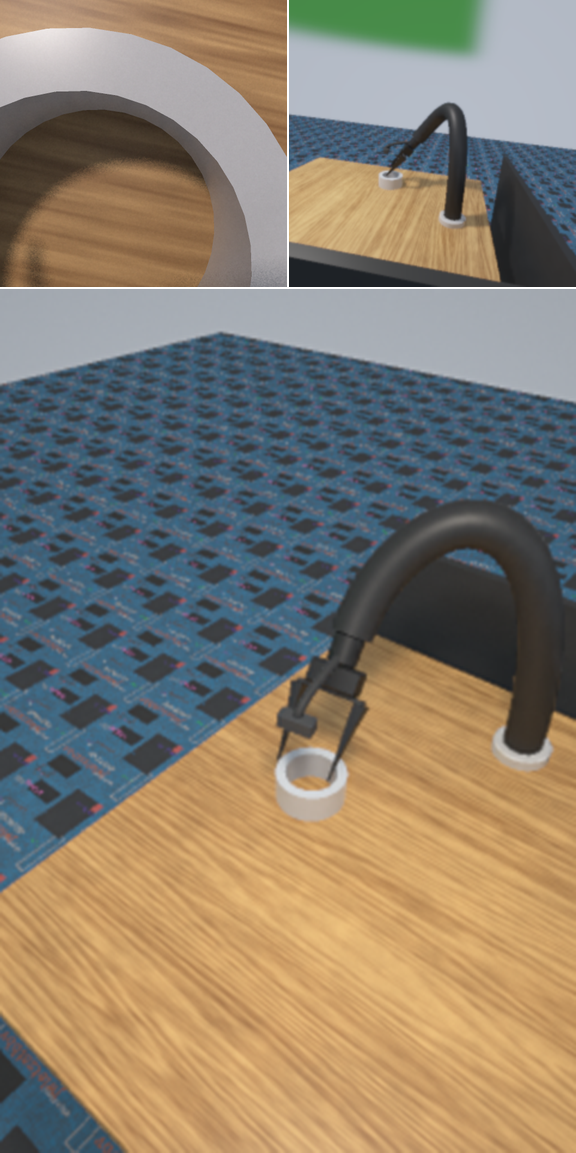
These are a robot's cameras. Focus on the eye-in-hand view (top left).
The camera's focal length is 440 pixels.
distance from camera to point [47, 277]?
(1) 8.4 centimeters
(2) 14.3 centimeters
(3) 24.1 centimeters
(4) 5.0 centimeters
2
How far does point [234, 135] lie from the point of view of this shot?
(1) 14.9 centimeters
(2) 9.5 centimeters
2
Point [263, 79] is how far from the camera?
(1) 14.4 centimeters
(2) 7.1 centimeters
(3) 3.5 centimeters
1
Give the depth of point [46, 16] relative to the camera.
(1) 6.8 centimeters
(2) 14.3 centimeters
2
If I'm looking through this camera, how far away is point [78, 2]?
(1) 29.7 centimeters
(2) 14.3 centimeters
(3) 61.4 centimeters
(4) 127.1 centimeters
2
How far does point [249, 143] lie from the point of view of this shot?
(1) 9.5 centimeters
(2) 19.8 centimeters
1
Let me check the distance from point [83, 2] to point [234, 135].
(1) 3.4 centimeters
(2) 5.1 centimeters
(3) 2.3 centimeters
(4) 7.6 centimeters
4
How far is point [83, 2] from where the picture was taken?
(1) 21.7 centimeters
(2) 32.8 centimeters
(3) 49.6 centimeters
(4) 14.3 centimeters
4
